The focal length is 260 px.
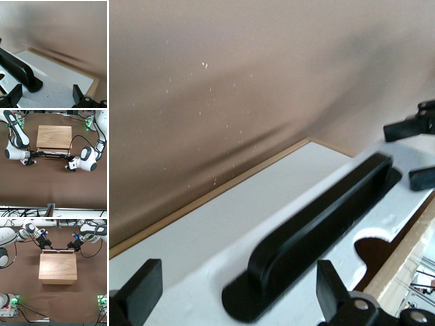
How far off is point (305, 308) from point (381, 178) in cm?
17.1

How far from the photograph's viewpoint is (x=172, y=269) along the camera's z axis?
0.224m

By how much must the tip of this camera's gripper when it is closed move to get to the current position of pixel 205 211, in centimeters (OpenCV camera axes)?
(-5.3, -1.1, 12.3)

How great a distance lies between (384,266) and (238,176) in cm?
19.0

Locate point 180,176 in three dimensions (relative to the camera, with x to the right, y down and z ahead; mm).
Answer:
(-98, 14, 278)

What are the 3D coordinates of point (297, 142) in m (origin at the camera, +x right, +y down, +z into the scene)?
(0.040, -0.032, 0.411)

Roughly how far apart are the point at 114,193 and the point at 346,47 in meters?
0.380

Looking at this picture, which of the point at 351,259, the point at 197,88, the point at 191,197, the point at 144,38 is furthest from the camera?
the point at 191,197

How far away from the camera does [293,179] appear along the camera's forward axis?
13.04 inches

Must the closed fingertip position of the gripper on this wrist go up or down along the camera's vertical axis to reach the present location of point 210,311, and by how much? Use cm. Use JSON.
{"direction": "down", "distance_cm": 4.6}

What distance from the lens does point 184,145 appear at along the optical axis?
0.876 feet

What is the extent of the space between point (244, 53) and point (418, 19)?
490 millimetres

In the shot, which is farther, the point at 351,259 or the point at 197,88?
the point at 197,88

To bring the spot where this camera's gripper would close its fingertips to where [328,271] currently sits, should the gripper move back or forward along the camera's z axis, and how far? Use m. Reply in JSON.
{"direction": "back", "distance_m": 0.028}

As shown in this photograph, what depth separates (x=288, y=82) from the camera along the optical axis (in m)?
0.348

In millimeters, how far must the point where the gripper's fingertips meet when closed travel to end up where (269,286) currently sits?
54

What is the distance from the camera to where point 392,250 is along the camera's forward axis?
249 millimetres

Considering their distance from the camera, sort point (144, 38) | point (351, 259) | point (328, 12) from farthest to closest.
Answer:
1. point (328, 12)
2. point (351, 259)
3. point (144, 38)

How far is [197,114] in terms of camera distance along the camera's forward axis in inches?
10.41

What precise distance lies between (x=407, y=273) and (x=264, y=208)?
0.165 meters

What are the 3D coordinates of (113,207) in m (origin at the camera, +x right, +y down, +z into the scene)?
(-0.147, 0.041, 0.235)

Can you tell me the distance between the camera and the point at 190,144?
271 mm

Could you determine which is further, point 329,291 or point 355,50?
point 355,50

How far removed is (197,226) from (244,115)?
137mm

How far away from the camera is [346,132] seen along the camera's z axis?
1.731 ft

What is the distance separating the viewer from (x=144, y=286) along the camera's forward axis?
0.123 m

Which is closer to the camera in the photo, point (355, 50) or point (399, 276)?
point (399, 276)
